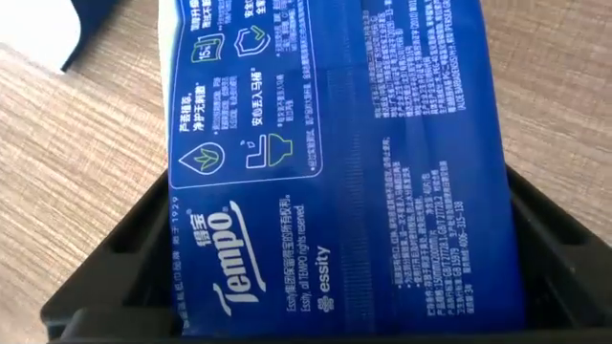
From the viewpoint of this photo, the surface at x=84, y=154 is 16.0 cm away.
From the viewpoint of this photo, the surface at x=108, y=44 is 16.6 cm away.
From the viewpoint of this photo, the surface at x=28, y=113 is 17.1 cm away.
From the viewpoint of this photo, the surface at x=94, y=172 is 15.7 cm away.
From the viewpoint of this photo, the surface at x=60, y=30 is 15.0 cm away.
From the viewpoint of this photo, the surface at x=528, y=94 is 12.2 cm away.
